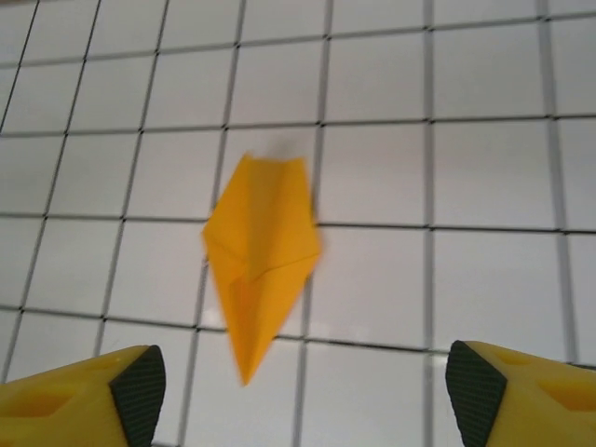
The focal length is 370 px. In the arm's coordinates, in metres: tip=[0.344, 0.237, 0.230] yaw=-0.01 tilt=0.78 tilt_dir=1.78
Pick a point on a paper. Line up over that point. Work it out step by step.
Paper: at (266, 251)
Spot straight below the gripper: (362, 346)
Gap right in the picture ≈ -0.080 m
Gap up in the picture ≈ 0.082 m
Picture right, in the arm's axes = (cos(yaw), sin(yaw)) = (cos(-0.01), sin(-0.01)) = (1.000, -0.010)
Picture up, in the arm's axes = (-sin(yaw), cos(yaw)) = (0.010, 1.000)
Move = gap right × picture right + gap up × picture up = -0.080 × (1.000, -0.010) + 0.082 × (0.010, 1.000) = (-0.079, 0.083) m
Target = tip + move = (0.344, 0.237) + (-0.079, 0.083) = (0.265, 0.320) m
Length of the move = √((-0.079)² + 0.083²) = 0.115 m
Lined up to begin with (within 0.02 m)? 0.115 ≥ 0.02, so no
